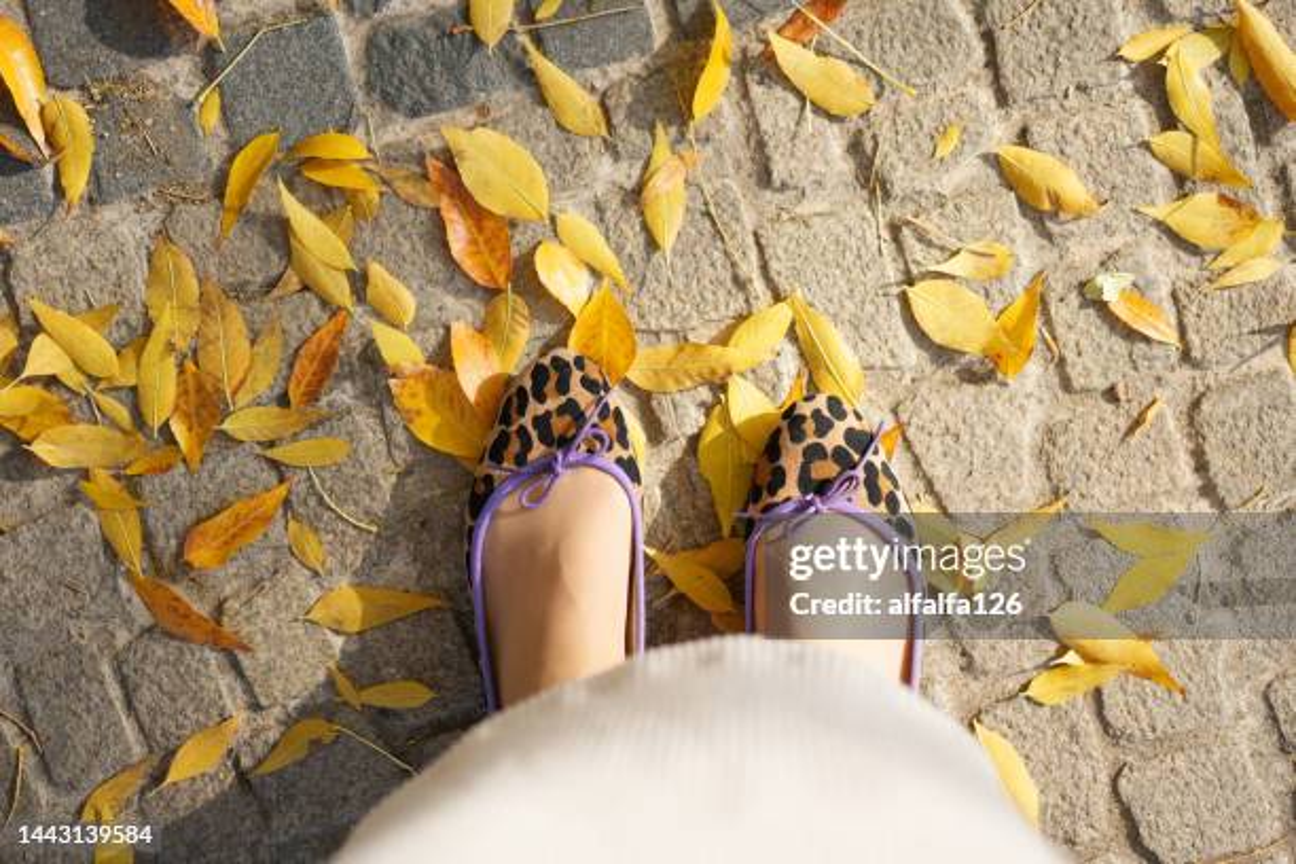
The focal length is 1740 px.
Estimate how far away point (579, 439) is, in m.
0.917
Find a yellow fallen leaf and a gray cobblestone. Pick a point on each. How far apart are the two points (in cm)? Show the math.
Yellow fallen leaf: at (367, 606), depth: about 93.1 cm
Gray cobblestone: at (437, 66), depth: about 91.6 cm
Offset across the image: about 28.9 cm
Depth offset = 93.1 - 91.6 = 1.5 cm
Distance = sqrt(offset across the image^2 + depth offset^2) = sqrt(28.9^2 + 1.5^2) = 28.9 cm
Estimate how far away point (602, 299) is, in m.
0.922
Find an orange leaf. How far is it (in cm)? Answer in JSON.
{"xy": [473, 229], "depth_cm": 91.7}
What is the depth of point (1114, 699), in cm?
93.9
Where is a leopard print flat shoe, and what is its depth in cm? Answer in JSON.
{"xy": [538, 458], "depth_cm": 93.0}
